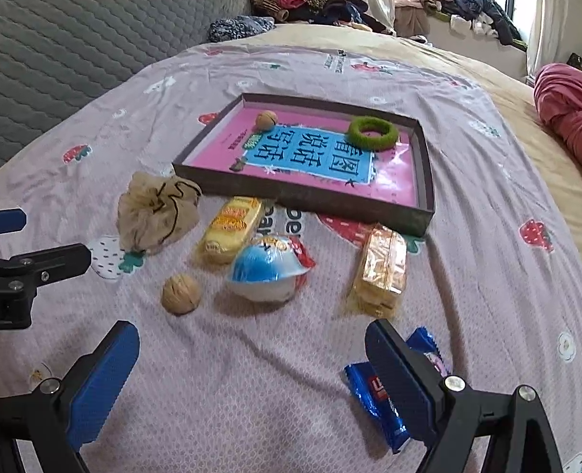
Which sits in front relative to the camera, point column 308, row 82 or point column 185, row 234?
Point column 185, row 234.
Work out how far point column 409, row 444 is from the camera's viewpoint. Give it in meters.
0.154 m.
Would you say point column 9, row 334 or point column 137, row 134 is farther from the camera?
Point column 137, row 134.
